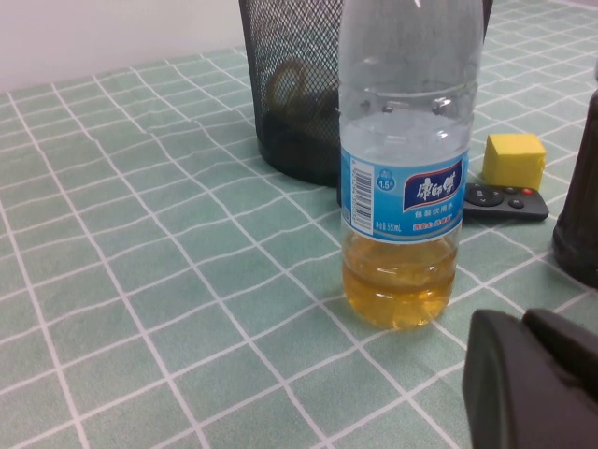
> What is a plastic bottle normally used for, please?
Holding and carrying drinks.
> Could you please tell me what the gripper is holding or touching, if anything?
The gripper does not appear to be holding or touching anything.
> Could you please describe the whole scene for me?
A clear plastic bottle with a blue label and some amber liquid at the bottom stands on a pale green surface with a grid of white lines. Behind it are a black mesh container, a dark remote-like device and a small yellow block. Dark objects are also partly visible along the right side of the photo.
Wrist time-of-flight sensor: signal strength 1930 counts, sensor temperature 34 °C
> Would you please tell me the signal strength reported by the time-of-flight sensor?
The reported signal strength is 1930 counts.
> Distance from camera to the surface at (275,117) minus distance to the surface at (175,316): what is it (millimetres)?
117 mm, approximately.
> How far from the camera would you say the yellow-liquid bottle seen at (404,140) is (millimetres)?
252 mm, roughly.
